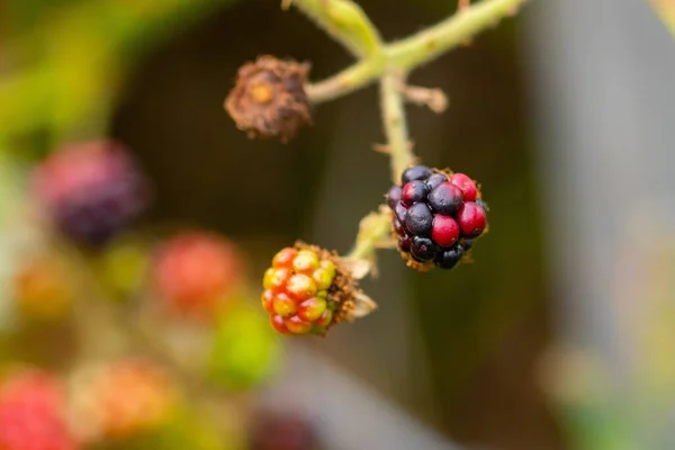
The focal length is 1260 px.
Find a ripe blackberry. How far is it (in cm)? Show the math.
Position in the image: (91, 190)
Edge pixels: (34, 177), (146, 204)
Size in the image = √((146 - 34)² + (204 - 177)²) = 115 px
True size ≈ 2.2 cm
Depth = focal length · true size / size in the image = 1260 · 2.2 / 115 = 24.1 cm
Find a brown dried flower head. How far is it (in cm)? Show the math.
Position in the image: (270, 98)
Edge pixels: (249, 135), (293, 61)
Size in the image = √((293 - 249)² + (135 - 61)²) = 86 px
True size ≈ 1.1 cm
Depth = focal length · true size / size in the image = 1260 · 1.1 / 86 = 16.1 cm
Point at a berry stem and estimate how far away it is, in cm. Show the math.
Position in the image: (395, 123)
Edge pixels: (389, 70), (397, 180)
Size in the image = √((397 - 389)² + (180 - 70)²) = 110 px
True size ≈ 1.5 cm
Depth = focal length · true size / size in the image = 1260 · 1.5 / 110 = 17.2 cm
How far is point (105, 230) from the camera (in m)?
0.24
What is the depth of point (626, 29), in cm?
31.3
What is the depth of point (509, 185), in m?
0.34
